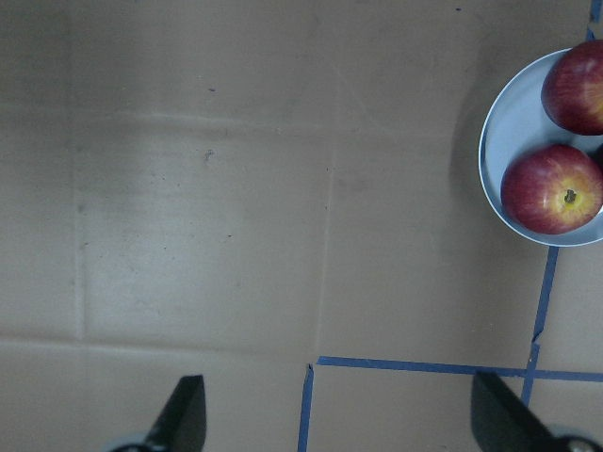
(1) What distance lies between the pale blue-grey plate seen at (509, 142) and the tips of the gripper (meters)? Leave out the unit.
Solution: 0.344
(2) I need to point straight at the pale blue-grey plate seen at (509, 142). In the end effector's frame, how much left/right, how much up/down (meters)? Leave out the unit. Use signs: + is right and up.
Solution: [0.182, 0.111]
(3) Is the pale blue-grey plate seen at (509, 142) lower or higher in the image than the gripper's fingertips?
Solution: higher
